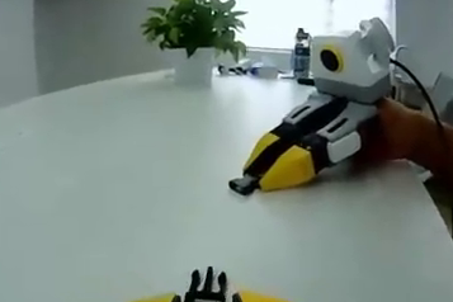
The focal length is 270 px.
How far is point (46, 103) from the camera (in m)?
0.734
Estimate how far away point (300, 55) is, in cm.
104.3
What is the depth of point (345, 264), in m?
0.145
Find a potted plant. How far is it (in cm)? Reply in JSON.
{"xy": [199, 26], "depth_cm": 77.5}
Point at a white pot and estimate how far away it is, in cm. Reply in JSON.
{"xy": [193, 70], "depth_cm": 85.0}
